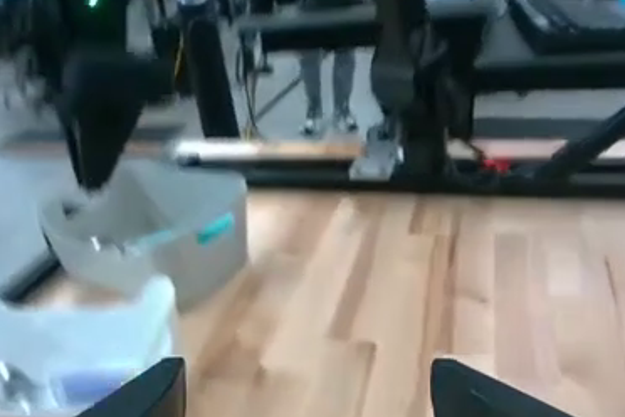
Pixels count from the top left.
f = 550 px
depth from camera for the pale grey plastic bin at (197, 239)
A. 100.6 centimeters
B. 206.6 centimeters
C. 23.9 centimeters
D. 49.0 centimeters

D.

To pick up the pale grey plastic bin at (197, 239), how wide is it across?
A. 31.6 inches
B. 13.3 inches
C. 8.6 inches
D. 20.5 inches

C.

